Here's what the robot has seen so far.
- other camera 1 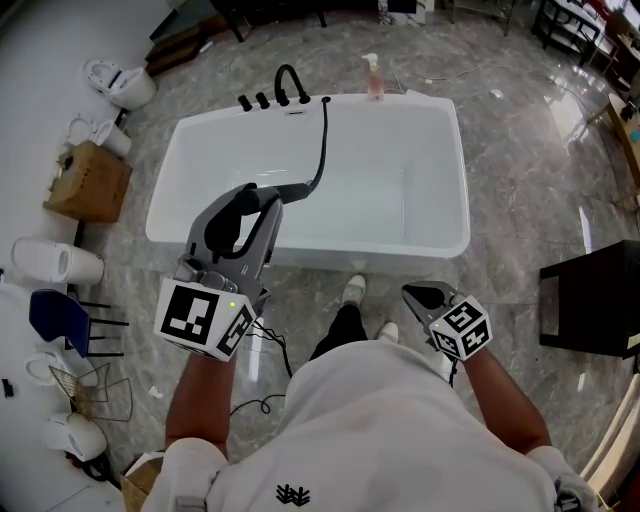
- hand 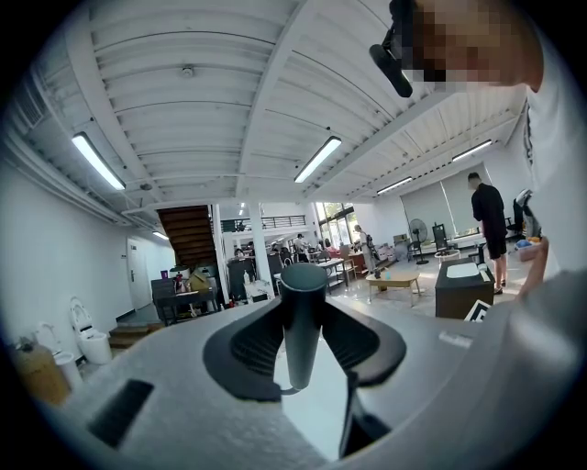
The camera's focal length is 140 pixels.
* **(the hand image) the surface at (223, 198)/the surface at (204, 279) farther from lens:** The surface at (223, 198)
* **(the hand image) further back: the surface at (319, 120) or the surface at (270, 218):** The surface at (270, 218)
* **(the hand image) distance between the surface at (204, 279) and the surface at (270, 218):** 3.92 m
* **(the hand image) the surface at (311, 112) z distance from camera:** 1.42 m
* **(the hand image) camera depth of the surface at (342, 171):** 2.66 m
